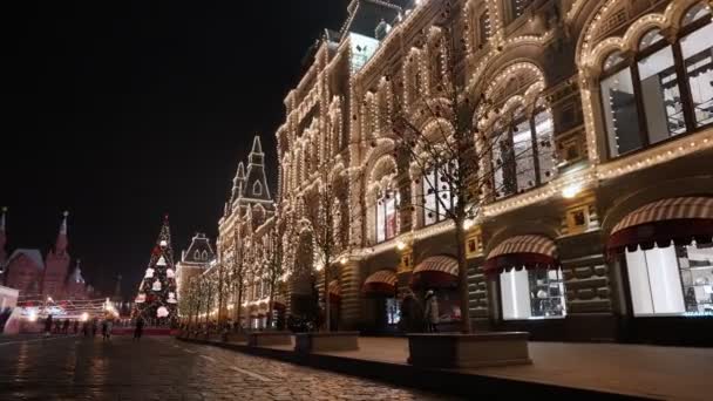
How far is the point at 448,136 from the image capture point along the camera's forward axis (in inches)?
939

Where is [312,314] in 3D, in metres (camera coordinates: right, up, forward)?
(-2.58, -6.70, 32.06)

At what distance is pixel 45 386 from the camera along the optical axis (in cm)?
934

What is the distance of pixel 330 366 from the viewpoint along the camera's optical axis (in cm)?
1352

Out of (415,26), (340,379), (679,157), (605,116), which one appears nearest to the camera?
(340,379)

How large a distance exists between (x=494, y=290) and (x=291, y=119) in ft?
98.2

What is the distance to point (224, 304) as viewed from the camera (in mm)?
67375

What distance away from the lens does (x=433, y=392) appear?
8.91 m

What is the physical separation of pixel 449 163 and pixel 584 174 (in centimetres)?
687

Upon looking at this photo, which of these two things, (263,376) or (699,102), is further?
(699,102)

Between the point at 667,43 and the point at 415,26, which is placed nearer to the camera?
the point at 667,43

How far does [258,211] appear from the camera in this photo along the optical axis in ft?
200

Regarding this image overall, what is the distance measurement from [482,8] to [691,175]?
40.2 feet

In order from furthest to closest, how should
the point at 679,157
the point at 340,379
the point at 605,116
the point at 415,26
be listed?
the point at 415,26 → the point at 605,116 → the point at 679,157 → the point at 340,379

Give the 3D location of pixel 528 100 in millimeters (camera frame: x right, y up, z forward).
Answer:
(6126, 3575, 19516)

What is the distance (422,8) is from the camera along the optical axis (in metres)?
26.7

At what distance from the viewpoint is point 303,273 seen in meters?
37.1

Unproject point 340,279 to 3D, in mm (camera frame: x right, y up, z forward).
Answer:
(-930, -4651, 32156)

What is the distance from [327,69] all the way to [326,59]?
1225mm

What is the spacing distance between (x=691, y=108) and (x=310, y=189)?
2726 cm

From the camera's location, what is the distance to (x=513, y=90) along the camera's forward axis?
20344 millimetres

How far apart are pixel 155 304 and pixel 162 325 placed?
3.97m
